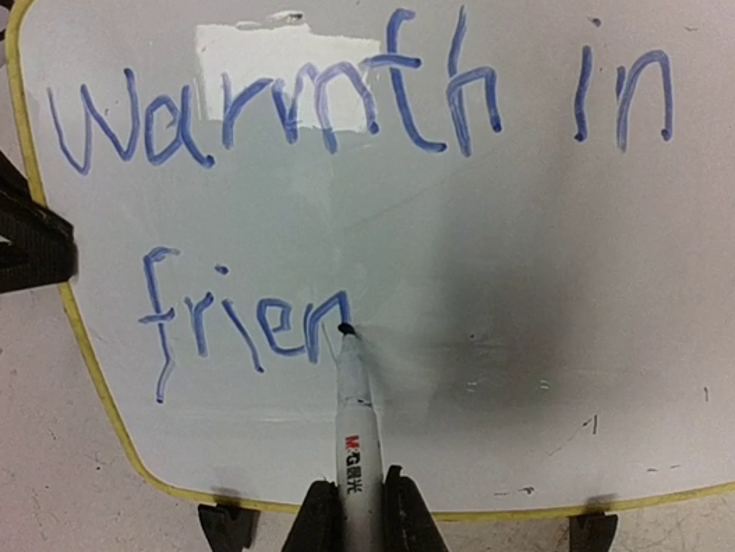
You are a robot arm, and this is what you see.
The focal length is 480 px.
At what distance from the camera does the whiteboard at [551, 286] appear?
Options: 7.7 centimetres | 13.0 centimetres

13.0 centimetres

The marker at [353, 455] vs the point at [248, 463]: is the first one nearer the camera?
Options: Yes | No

Yes

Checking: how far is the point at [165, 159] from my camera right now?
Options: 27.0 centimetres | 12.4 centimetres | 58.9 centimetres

12.4 centimetres

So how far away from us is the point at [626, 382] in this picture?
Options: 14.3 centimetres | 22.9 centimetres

14.3 centimetres

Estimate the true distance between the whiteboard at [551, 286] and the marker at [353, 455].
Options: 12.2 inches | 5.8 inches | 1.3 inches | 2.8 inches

2.8 inches

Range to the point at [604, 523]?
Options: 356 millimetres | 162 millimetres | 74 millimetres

162 millimetres

